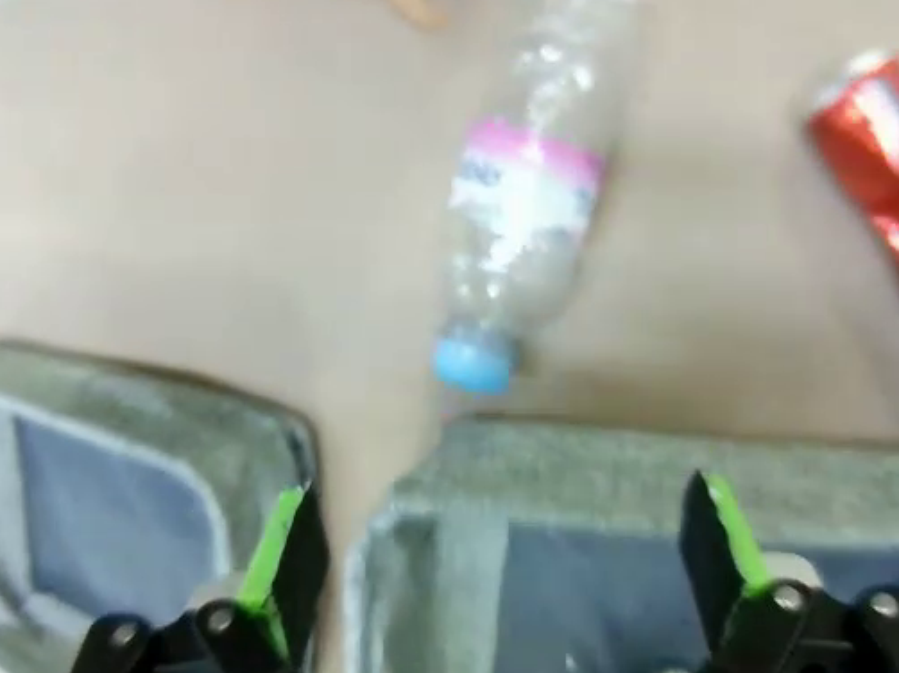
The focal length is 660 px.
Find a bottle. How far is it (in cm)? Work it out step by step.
Location: (529, 185)
Edge pixels: (460, 159), (599, 201)
Apparent size = √((599 − 460)² + (201 − 159)²) = 145 px
Actual size ≈ 5.4 cm
Depth = focal length × actual size ÷ apparent size = 660 × 5.4 ÷ 145 = 24.6 cm
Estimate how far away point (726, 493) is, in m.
0.120
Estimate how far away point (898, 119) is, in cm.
18.5
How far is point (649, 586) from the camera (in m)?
0.274
